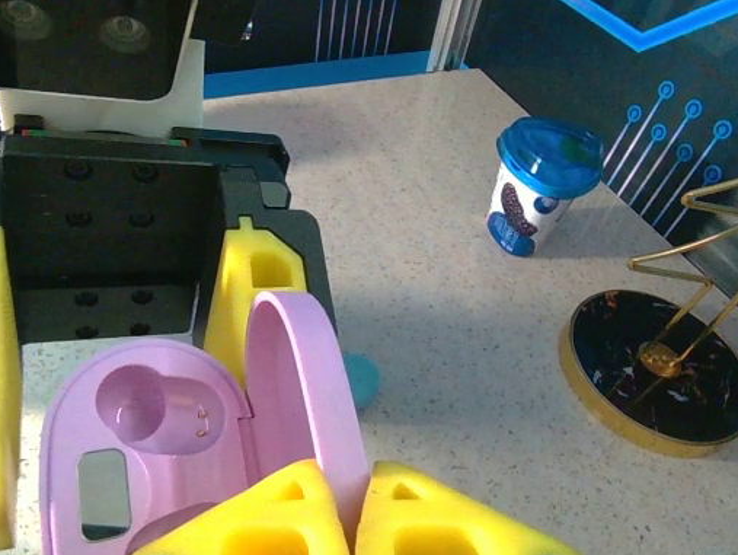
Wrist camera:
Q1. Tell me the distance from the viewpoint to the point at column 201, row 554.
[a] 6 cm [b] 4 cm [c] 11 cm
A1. a

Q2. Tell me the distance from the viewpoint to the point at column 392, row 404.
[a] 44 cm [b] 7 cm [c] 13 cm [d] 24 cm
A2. a

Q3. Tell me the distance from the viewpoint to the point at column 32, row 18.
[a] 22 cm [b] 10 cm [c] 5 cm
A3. b

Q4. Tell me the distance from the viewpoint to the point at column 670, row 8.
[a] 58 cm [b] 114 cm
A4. a

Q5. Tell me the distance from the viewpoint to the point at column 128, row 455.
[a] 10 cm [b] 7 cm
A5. a

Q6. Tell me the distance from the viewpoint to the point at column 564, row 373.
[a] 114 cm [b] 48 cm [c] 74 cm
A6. b

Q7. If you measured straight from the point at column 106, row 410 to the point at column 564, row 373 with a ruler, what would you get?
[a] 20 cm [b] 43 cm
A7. b

